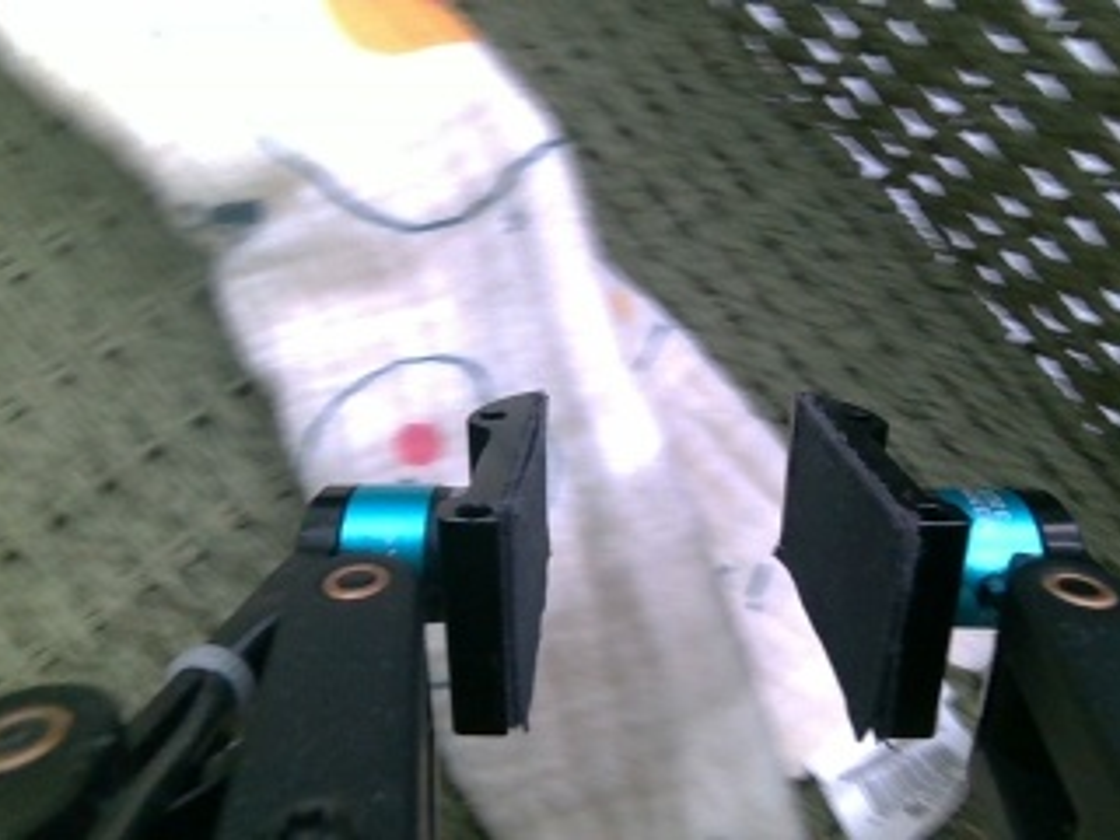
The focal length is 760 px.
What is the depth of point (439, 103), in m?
0.174
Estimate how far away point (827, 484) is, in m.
0.093
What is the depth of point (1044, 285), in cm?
16.2
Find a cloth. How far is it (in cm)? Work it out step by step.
Location: (334, 138)
Endpoints: (299, 469), (611, 269)
Span in the image = √((611 - 299)² + (469 - 269)²) = 371 px
True span ≈ 8.0 cm
Distance from the camera = focal length · true span / span in the image = 760 · 8.0 / 371 = 16.4 cm
